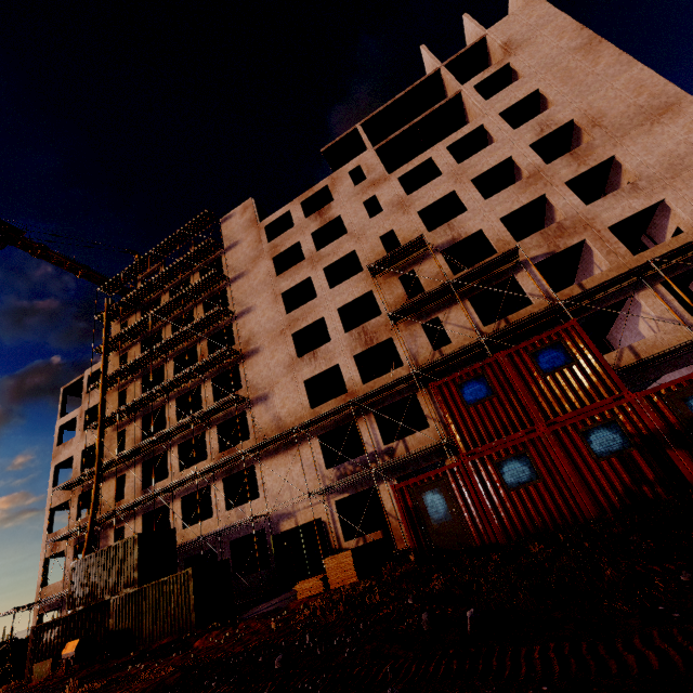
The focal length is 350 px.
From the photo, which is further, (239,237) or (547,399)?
(239,237)

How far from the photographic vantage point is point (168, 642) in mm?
15094

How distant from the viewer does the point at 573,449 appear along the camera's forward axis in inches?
380

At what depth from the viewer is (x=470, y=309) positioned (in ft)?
67.7

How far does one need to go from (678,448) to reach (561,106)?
23511 mm

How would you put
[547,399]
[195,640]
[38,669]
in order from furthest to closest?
[38,669] > [195,640] > [547,399]

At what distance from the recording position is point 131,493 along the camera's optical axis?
27688mm

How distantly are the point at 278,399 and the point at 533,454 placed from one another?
1772cm

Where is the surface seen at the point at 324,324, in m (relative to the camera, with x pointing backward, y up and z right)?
(-27.08, 1.73, -1.73)

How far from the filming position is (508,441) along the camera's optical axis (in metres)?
10.4

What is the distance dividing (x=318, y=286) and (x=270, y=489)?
14696 millimetres

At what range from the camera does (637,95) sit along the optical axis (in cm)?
2056

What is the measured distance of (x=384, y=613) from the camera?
7.08 m

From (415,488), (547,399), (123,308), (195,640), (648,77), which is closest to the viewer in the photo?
(547,399)

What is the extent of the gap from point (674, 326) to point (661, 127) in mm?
12008

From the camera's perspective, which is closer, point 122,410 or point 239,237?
point 122,410

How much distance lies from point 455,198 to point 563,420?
65.8ft

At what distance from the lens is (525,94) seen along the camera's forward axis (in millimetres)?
24047

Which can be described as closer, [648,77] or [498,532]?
[498,532]

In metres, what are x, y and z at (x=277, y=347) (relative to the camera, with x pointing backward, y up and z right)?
(-26.16, -0.04, -5.19)

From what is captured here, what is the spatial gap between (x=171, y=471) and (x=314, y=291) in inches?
708

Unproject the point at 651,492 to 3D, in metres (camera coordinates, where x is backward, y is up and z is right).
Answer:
(-8.67, -3.64, 7.63)

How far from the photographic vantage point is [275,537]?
20188 millimetres
